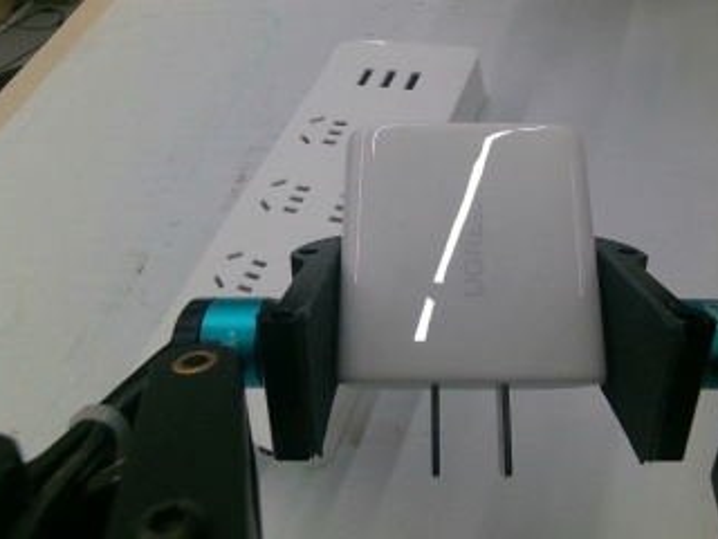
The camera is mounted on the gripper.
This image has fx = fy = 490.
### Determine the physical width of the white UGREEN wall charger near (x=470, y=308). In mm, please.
48 mm

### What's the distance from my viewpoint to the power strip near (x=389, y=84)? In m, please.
0.253 m

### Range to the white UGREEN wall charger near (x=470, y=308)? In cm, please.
9.2 cm

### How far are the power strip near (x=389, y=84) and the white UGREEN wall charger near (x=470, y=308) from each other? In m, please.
0.193 m

